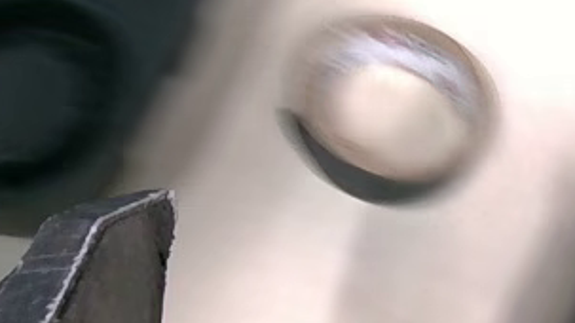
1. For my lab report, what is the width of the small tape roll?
5.2 centimetres
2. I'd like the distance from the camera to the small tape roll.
19.6 centimetres
